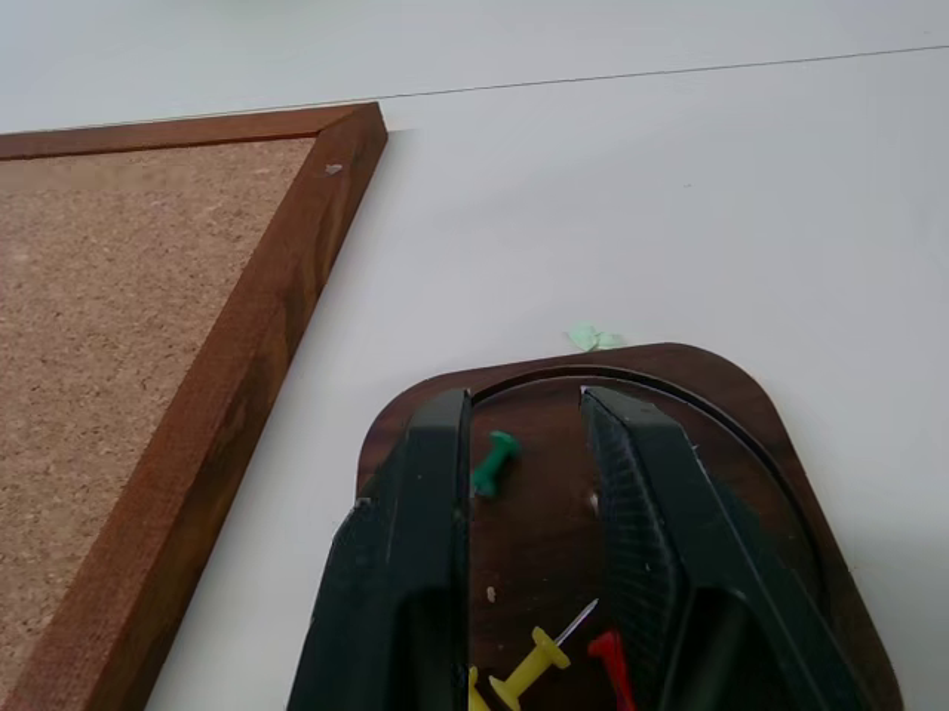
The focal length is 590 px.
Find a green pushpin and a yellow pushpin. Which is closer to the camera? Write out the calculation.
Green pushpin: at (494, 462), depth ≈ 12.7 cm
Yellow pushpin: at (539, 665), depth ≈ 10.4 cm
Depths: 10.4 < 12.7
Closer to the camera: yellow pushpin
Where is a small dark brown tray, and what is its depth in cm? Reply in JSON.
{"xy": [742, 400], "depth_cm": 12.8}
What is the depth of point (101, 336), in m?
0.170
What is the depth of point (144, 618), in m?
0.116
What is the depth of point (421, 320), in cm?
17.0
